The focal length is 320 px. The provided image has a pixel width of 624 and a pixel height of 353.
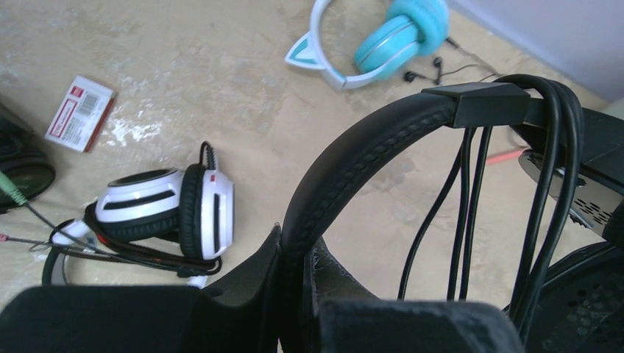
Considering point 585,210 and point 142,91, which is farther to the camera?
point 142,91

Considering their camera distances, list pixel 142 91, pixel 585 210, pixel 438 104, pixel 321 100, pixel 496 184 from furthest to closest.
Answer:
pixel 496 184
pixel 321 100
pixel 142 91
pixel 585 210
pixel 438 104

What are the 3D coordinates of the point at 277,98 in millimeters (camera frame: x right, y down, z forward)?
(-52, -108, 421)

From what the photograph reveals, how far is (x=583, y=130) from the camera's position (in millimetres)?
99

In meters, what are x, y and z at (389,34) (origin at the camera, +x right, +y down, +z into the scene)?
(0.091, -0.181, 0.392)

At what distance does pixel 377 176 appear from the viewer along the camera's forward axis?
473 millimetres

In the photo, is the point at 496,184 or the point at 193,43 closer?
the point at 193,43

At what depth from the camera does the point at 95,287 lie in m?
0.035

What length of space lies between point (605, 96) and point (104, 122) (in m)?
0.870

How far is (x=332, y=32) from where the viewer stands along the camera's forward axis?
444mm

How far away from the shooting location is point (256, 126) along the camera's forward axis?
1.355 feet

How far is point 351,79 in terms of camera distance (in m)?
0.404

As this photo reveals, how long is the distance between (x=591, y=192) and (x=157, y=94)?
40.4 centimetres

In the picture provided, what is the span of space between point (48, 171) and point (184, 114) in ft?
0.484

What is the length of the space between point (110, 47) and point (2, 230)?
227 millimetres

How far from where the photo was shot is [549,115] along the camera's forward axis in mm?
99

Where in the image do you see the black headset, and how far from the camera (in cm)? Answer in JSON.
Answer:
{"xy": [353, 162], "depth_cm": 9.1}

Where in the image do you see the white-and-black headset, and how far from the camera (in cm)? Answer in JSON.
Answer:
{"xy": [166, 220], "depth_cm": 29.5}

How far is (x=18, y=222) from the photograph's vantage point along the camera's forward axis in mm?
334

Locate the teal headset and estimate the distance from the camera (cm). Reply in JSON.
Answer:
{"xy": [397, 37], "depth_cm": 39.4}
